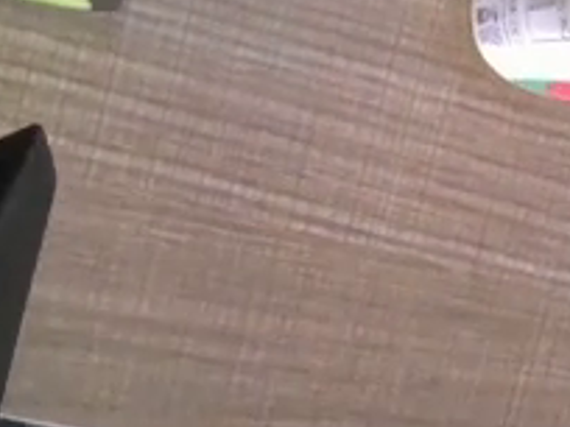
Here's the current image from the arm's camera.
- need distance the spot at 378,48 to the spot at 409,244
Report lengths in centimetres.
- approx 5.1 cm
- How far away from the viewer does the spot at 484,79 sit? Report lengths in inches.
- Roughly 9.2 in from the viewpoint.
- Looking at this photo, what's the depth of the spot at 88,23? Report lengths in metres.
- Estimated at 0.216 m.
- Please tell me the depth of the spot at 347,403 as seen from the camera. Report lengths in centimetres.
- Maybe 23.5 cm.
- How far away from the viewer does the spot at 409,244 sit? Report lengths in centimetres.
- The camera is 23.4 cm from the spot at 409,244.
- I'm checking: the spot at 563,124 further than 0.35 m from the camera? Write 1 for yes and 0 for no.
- 0
